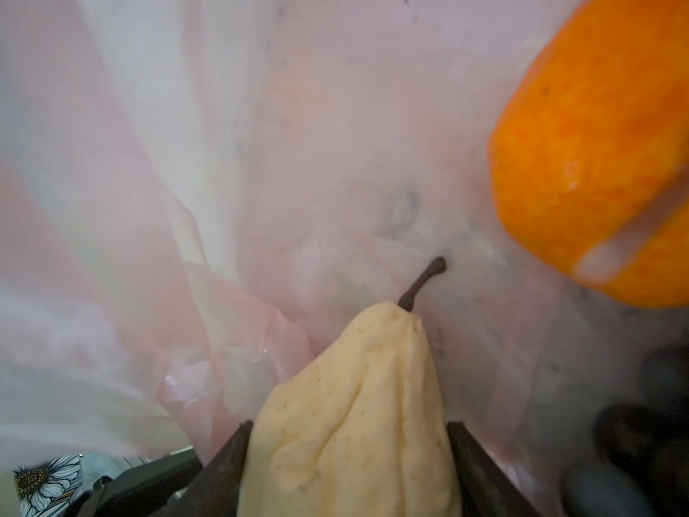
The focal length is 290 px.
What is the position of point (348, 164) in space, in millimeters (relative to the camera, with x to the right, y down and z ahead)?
(1, -32, 109)

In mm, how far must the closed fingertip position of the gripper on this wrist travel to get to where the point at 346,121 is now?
102

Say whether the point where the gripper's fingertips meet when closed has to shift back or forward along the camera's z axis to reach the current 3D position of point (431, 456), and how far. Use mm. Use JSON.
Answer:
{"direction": "back", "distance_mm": 21}

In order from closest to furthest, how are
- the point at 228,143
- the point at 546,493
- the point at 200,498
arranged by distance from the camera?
the point at 200,498, the point at 546,493, the point at 228,143

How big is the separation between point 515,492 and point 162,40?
0.221m

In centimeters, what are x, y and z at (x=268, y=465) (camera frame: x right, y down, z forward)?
(-2.0, 5.1, 7.3)

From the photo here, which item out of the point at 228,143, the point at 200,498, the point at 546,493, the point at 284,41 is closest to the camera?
the point at 200,498

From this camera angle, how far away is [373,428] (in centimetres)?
7.1

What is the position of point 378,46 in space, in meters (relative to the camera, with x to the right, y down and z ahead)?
(0.011, -0.062, 0.095)

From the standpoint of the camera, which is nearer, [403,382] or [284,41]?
[403,382]

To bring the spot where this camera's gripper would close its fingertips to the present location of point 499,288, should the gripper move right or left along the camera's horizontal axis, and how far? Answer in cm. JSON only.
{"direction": "right", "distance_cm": 4.7}

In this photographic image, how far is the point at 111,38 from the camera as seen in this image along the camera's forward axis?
0.584ft

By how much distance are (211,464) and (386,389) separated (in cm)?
4.8

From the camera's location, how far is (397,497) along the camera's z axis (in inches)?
2.52

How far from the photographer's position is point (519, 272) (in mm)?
85

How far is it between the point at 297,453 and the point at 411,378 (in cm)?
3.5

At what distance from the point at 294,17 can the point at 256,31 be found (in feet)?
0.065

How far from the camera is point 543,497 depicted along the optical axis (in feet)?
0.292

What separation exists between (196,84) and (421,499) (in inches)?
7.05

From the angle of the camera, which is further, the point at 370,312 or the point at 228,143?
the point at 228,143

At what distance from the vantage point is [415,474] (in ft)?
0.220

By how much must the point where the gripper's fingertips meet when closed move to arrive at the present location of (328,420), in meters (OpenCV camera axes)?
(-0.005, -0.015, -0.016)

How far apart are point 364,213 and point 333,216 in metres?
0.014

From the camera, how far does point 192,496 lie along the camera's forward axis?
63 mm

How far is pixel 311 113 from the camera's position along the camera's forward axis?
113mm

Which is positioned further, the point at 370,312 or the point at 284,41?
the point at 284,41

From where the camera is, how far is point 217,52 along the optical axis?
0.442ft
